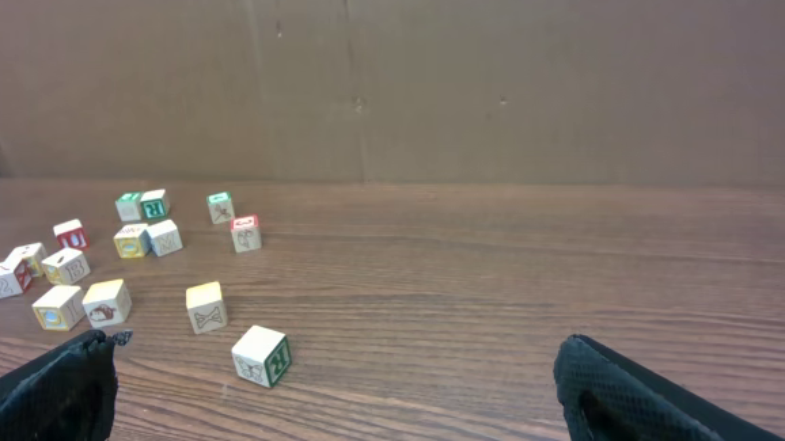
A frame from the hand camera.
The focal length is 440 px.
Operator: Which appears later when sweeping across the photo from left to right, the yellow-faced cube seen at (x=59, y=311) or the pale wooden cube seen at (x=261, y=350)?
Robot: the pale wooden cube
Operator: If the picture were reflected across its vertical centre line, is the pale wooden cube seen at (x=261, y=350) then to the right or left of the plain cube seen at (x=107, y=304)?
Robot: left
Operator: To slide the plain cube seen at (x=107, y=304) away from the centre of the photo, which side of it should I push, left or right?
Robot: right
